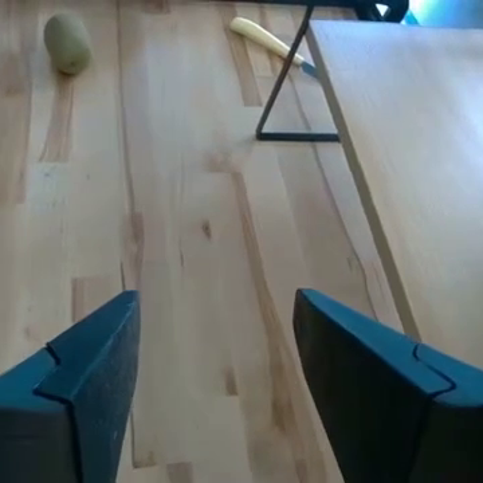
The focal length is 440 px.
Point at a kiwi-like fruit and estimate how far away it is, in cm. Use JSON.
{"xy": [67, 35], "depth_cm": 47.4}
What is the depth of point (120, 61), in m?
0.524
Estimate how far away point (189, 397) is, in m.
0.347
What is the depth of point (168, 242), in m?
0.413
